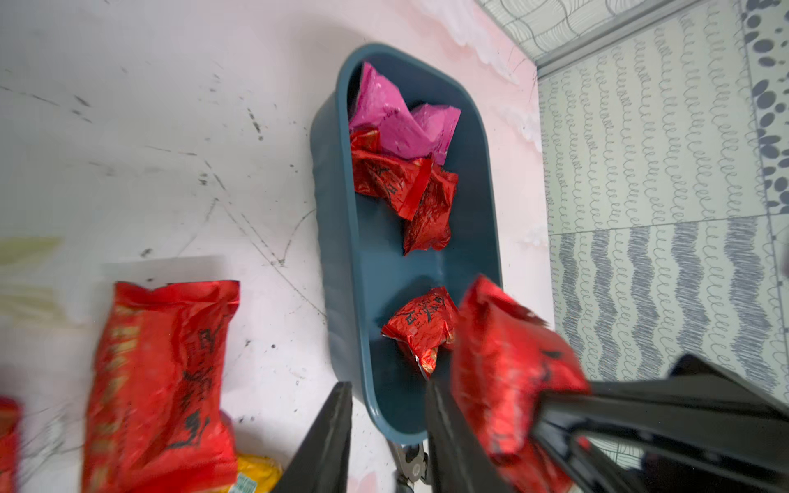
end-effector offset to the pink tea bag at (401,124) ... 0.9cm to the right, 6.7cm up and 15.5cm forward
in-plane offset from the gripper's centerline to the red tea bag at (512,370) ... 4.1cm to the right and 1.0cm up
